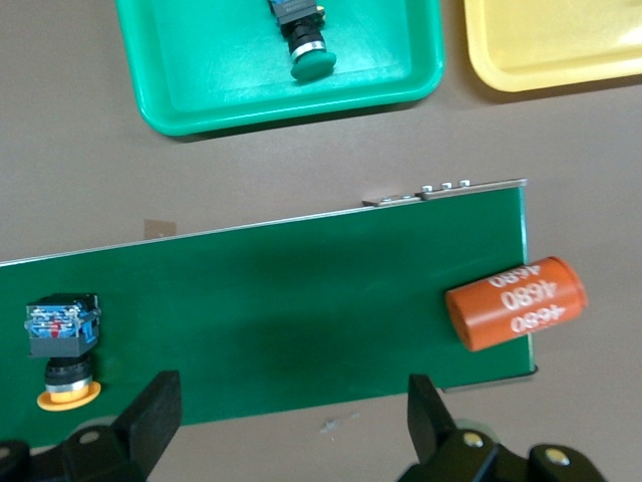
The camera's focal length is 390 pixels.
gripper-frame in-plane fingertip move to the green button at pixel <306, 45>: 0.1cm to the left, 19.7cm up
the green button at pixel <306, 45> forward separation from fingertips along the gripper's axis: 16.4cm
